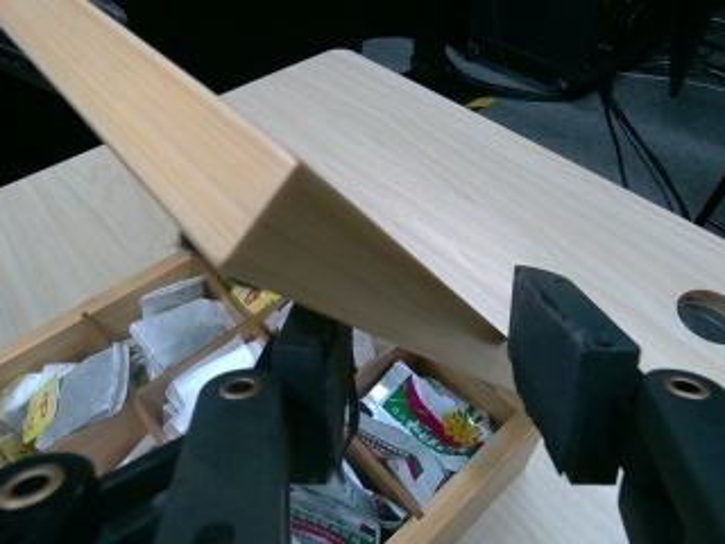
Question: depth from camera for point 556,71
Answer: 1642 mm

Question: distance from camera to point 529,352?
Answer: 89 mm

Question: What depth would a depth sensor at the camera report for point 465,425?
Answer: 247 mm

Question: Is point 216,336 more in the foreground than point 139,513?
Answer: no

